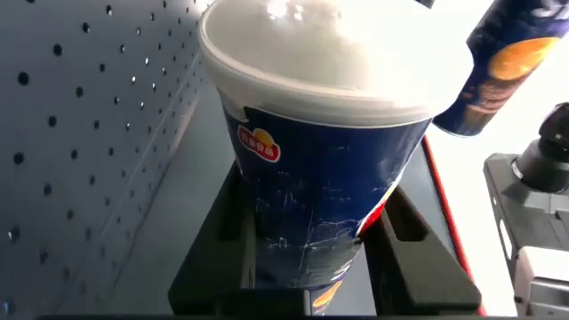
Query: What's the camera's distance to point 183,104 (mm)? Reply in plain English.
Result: The camera is separated from point 183,104 by 326 mm.
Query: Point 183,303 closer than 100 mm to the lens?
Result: Yep
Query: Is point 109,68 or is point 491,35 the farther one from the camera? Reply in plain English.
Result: Of point 109,68 and point 491,35, the more remote from the camera is point 491,35.
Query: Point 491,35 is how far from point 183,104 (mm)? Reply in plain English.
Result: The segment joining point 183,104 and point 491,35 has a length of 296 mm.
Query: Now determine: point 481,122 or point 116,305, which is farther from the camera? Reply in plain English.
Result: Looking at point 481,122 and point 116,305, the one further back is point 481,122.
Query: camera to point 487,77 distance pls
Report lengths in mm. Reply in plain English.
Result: The distance from the camera to point 487,77 is 246 mm.
